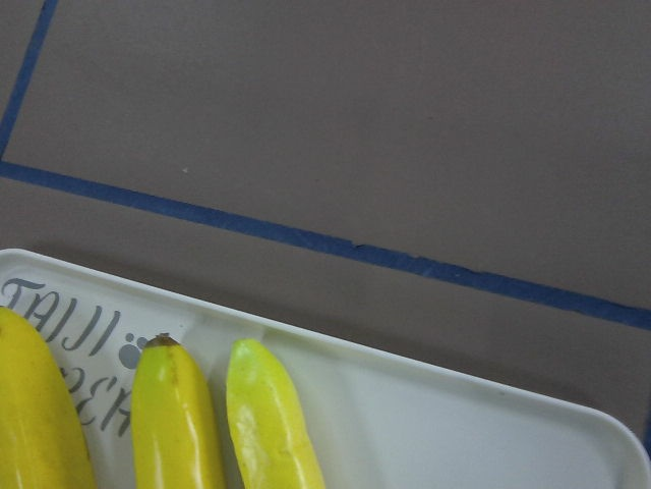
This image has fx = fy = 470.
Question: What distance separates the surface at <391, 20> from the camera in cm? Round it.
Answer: 28

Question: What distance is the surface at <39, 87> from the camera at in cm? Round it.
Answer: 30

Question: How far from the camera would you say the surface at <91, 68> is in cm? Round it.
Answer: 30

